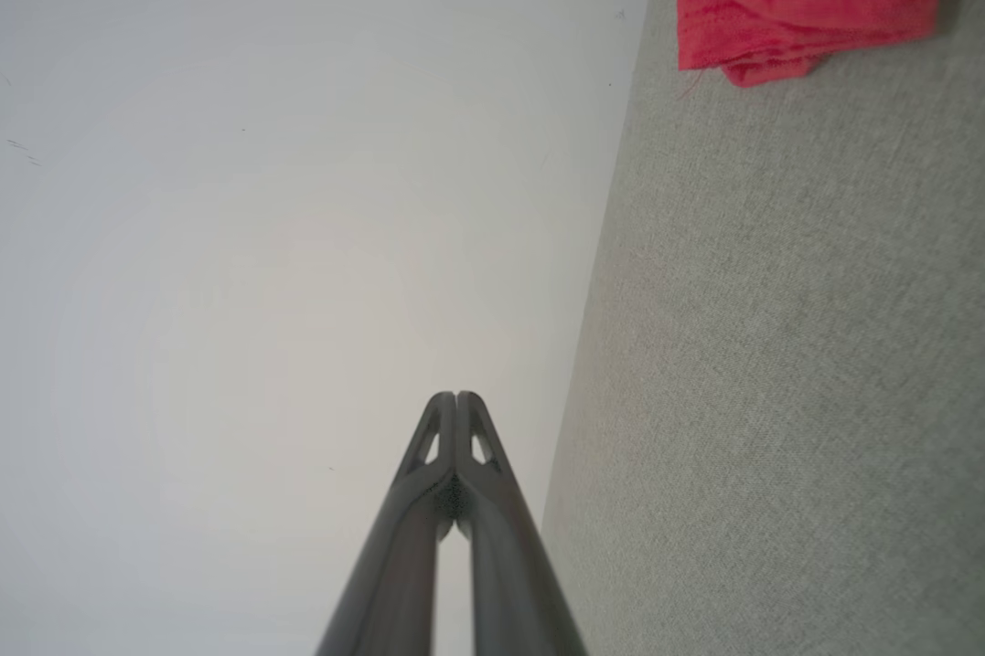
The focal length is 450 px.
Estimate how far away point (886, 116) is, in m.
0.125
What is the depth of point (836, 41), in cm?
12.3
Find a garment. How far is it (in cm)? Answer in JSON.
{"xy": [764, 37], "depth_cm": 14.3}
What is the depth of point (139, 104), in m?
0.454
